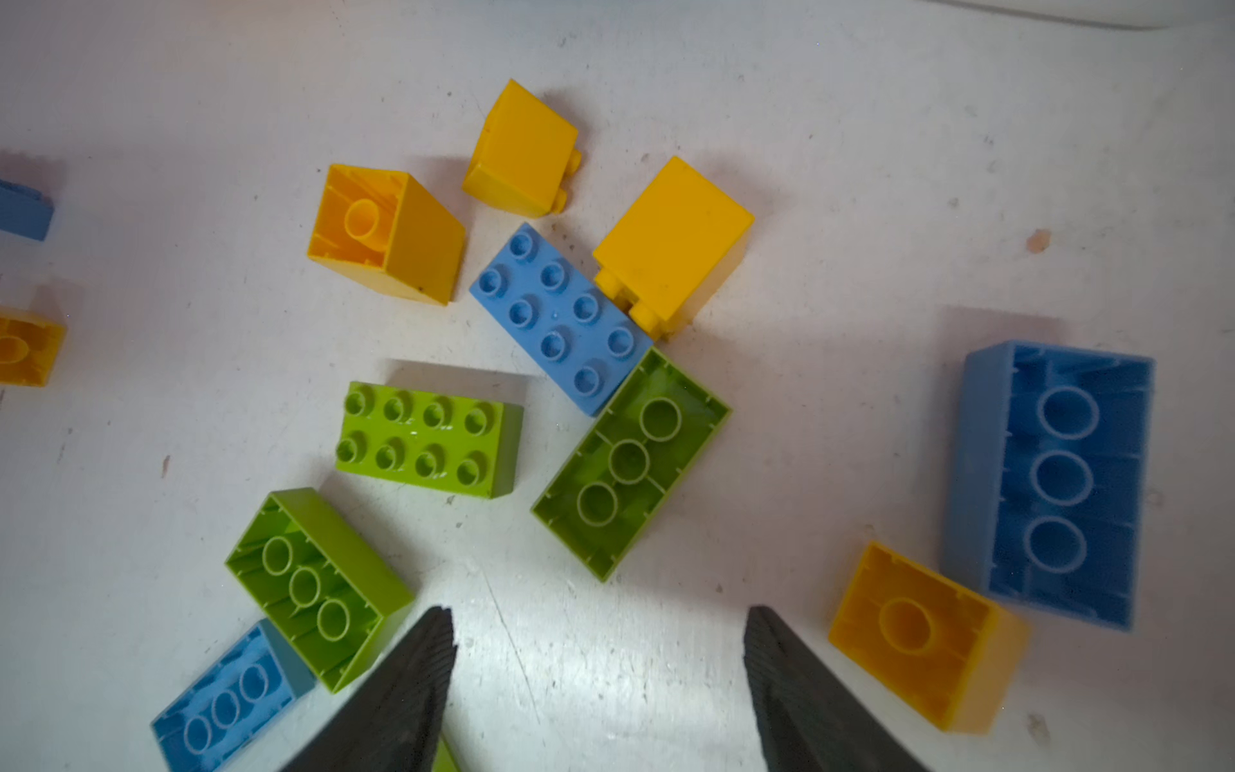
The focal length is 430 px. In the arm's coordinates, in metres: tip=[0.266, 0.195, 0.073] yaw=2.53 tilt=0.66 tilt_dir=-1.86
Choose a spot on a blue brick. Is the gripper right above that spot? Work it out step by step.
Blue brick: at (1052, 424)
Spot straight below the gripper: (629, 563)
Error right in the picture ≈ 0.120 m
Error up in the picture ≈ 0.044 m
Picture right, in the arm's axes = (cos(yaw), sin(yaw)) = (cos(2.53), sin(2.53)) = (-0.819, 0.574)
Picture up, in the arm's axes = (-sin(yaw), cos(yaw)) = (-0.574, -0.819)
Move = error right · picture right + error up · picture up = 0.120 · (-0.819, 0.574) + 0.044 · (-0.574, -0.819) = (-0.124, 0.033) m
New position = tip + move = (0.266, 0.195) + (-0.124, 0.033) = (0.142, 0.228) m
Distance to move = √((-0.124)² + 0.033²) = 0.128 m
Lined up (within 0.02 m)? 0.128 ≥ 0.02, so no
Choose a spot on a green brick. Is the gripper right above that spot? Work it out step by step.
Green brick: at (662, 416)
Spot straight below the gripper: (629, 563)
Error right in the picture ≈ 0.014 m
Error up in the picture ≈ 0.048 m
Picture right, in the arm's axes = (cos(yaw), sin(yaw)) = (cos(2.53), sin(2.53)) = (-0.819, 0.574)
Picture up, in the arm's axes = (-sin(yaw), cos(yaw)) = (-0.574, -0.819)
Move = error right · picture right + error up · picture up = 0.014 · (-0.819, 0.574) + 0.048 · (-0.574, -0.819) = (-0.039, -0.031) m
New position = tip + move = (0.266, 0.195) + (-0.039, -0.031) = (0.227, 0.164) m
Distance to move = √((-0.039)² + (-0.031)²) = 0.050 m
Lined up (within 0.02 m)? 0.050 ≥ 0.02, so no
